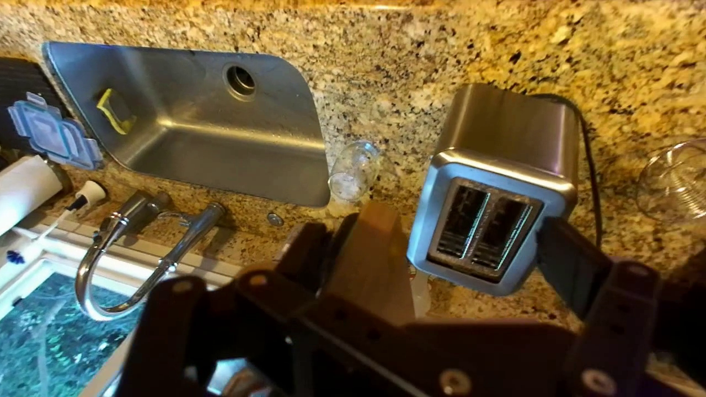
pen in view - no
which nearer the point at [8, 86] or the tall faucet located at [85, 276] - the tall faucet located at [85, 276]
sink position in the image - [232, 165]
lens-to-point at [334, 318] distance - 89mm
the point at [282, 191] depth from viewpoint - 1074mm
